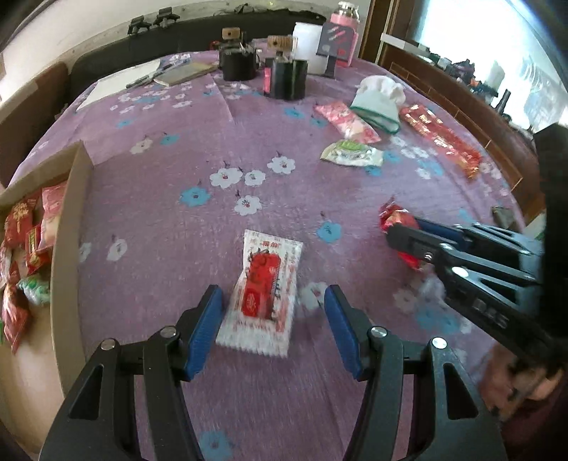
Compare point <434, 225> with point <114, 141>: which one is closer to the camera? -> point <434, 225>
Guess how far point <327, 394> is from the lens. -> 9.7 centimetres
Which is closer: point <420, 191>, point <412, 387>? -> point <412, 387>
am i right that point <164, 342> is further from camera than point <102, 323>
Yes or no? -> no
